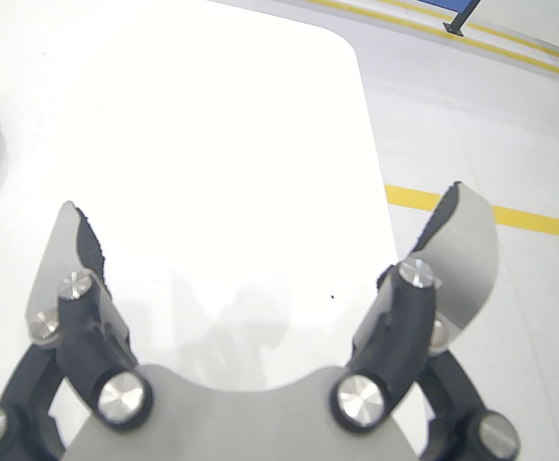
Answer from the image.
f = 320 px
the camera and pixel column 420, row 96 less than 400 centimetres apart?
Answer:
yes
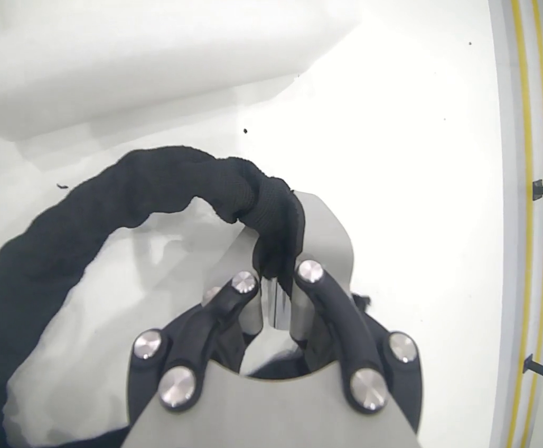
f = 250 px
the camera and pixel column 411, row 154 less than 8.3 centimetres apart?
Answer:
no
